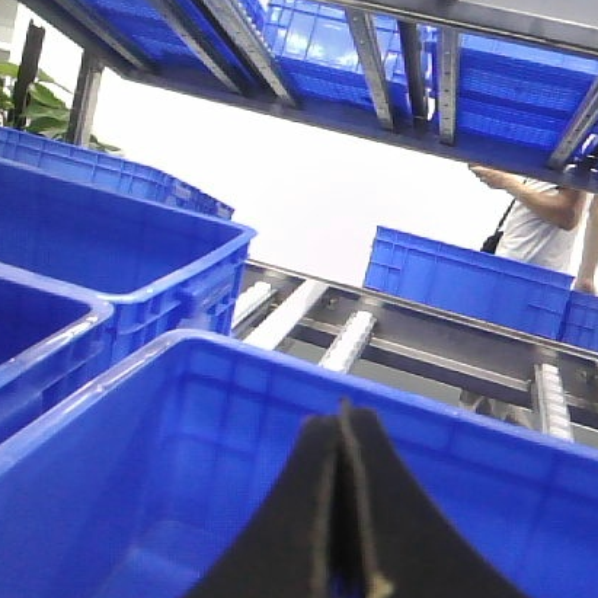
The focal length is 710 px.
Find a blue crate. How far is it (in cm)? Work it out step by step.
Location: (515, 294)
Edge pixels: (371, 255), (565, 308)
Size in the image = √((565 − 371)² + (308 − 255)²) = 201 px
Physical size ≈ 42.6 cm
Distance from the camera = focal length × physical size ÷ size in the image = 710 × 42.6 ÷ 201 = 150.5 cm
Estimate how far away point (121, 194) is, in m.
0.884
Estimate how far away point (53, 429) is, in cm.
37.4
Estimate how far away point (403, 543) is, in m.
0.076
